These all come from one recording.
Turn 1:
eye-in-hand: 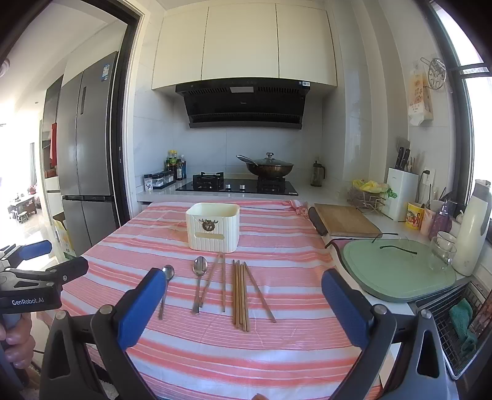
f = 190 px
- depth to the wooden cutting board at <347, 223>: 24.4 in.
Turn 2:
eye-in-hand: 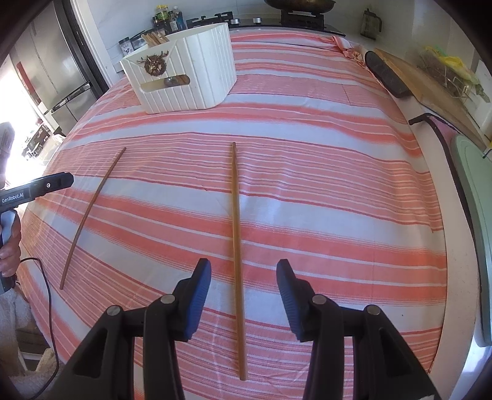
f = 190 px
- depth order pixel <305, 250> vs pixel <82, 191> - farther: Pixel <82, 191>.
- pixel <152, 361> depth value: 1.6 in.
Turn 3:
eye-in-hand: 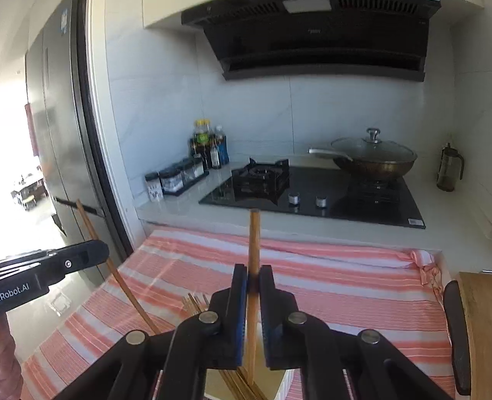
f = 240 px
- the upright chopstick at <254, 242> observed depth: 5.1 in.
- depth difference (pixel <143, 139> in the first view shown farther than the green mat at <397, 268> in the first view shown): 27.9 in.
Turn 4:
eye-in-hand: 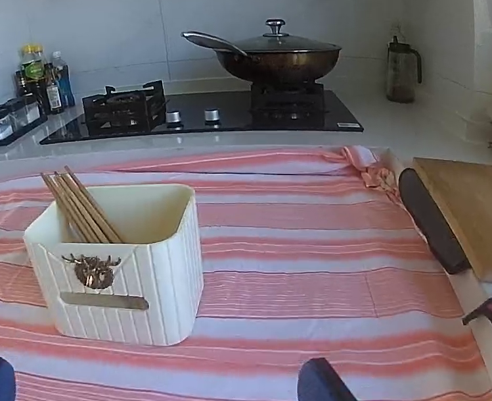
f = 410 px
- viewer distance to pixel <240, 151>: 29.7 in.
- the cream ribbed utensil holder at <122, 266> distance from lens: 13.3 in.
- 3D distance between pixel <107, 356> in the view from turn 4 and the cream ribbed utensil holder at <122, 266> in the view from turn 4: 4.1 in.
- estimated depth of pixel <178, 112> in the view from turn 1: 54.9 in.
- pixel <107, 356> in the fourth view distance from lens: 14.3 in.
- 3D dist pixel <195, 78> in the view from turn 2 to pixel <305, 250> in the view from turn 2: 9.8 in.
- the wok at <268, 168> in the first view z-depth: 43.4 in.
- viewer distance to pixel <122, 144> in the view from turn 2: 9.8 in.
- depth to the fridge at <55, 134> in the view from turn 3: 33.4 in.
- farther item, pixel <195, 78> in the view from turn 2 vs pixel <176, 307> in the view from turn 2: Pixel <195, 78> in the view from turn 2.
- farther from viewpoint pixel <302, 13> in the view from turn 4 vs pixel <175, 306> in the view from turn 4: Pixel <302, 13> in the view from turn 4.
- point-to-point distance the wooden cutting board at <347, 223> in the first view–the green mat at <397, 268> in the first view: 11.4 in.
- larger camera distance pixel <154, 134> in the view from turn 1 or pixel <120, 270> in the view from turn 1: Pixel <154, 134> in the view from turn 1.
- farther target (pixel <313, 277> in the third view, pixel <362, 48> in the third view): Pixel <362, 48> in the third view.
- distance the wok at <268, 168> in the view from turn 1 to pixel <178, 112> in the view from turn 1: 38.4 in.
